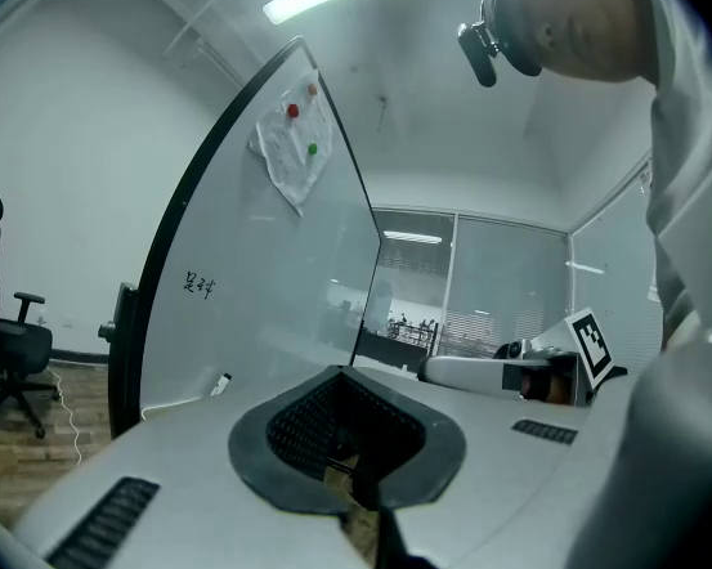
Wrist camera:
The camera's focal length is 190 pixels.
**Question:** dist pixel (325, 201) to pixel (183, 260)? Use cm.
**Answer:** About 39.7 centimeters.

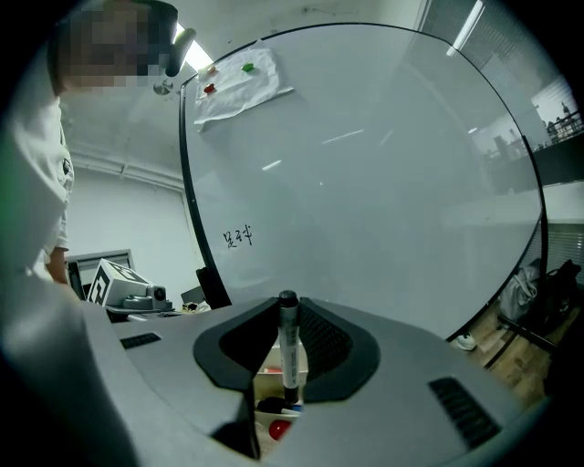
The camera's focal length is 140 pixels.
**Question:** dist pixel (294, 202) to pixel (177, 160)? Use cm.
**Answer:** About 325.6 centimeters.

